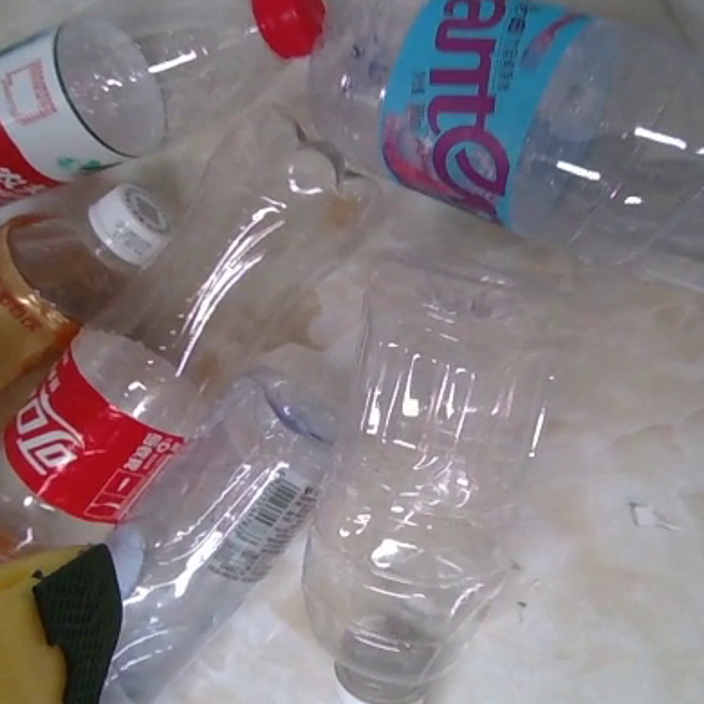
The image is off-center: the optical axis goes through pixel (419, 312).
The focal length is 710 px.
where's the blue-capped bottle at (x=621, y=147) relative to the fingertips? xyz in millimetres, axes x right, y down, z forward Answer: (57, -82, 109)
